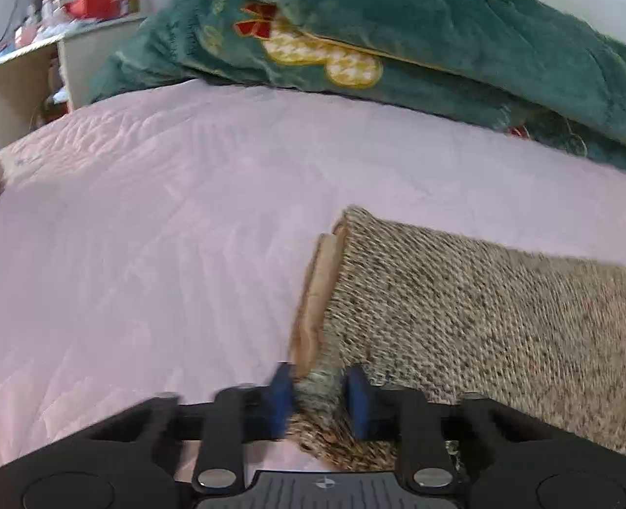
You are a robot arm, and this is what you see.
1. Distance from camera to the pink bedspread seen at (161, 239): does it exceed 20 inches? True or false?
False
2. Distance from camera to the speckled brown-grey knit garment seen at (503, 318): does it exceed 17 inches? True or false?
False
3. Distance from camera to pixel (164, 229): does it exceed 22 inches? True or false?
False
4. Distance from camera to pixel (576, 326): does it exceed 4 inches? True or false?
True
